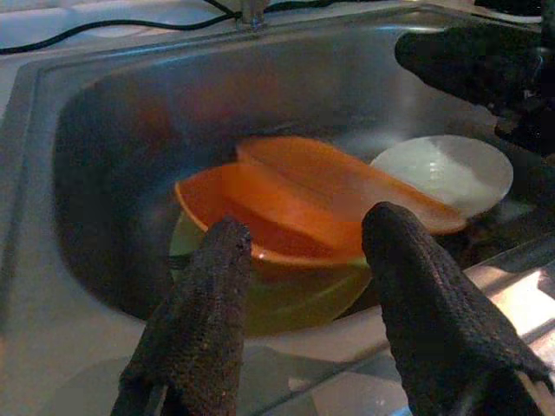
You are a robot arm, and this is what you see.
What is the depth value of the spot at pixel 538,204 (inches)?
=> Maybe 14.7 inches.
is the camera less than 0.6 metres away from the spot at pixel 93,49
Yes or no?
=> Yes.
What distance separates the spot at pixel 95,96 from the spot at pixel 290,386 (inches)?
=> Approximately 12.5 inches.
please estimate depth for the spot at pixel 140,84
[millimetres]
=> I'd estimate 352 millimetres.
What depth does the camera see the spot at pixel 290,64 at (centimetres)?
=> The depth is 42.6 centimetres.
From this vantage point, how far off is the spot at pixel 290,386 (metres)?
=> Close to 0.103 metres.
